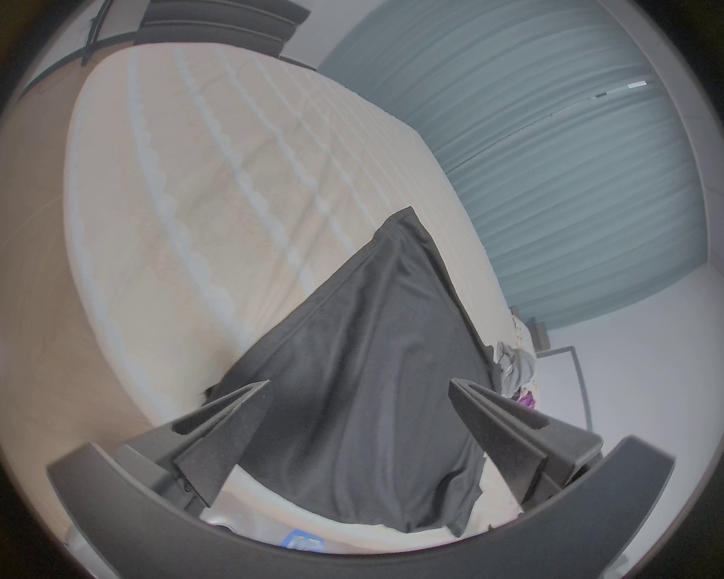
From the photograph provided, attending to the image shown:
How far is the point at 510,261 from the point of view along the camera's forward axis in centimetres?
136.1

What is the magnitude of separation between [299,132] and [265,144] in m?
0.076

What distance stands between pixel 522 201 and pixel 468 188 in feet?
1.378

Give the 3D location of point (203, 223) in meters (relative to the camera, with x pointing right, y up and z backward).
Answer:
(-0.122, 0.051, -0.121)

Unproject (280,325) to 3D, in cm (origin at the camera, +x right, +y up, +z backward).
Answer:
(-6.2, -2.7, -14.2)

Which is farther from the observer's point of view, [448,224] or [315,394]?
[448,224]

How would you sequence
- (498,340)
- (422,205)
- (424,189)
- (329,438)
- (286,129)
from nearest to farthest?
(329,438) → (286,129) → (422,205) → (424,189) → (498,340)

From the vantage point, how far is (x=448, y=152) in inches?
47.53

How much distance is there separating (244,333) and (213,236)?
3.06 inches

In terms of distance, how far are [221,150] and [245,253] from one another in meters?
0.116

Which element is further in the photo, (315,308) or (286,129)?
(286,129)

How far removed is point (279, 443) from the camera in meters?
0.108

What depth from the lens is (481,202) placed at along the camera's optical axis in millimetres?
1277

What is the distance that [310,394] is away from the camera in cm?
13.5

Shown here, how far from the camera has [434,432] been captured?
22.6 centimetres

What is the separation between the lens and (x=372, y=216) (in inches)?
11.00

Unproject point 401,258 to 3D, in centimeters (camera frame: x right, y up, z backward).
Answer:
(5.9, 4.5, -28.5)

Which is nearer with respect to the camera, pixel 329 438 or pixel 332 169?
pixel 329 438

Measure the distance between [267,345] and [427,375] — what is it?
21.8 cm

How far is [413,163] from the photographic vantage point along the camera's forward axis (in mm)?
570

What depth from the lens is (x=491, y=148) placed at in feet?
3.408

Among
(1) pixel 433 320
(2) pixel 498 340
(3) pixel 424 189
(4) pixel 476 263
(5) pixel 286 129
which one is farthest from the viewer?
(4) pixel 476 263

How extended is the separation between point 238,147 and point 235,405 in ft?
0.741
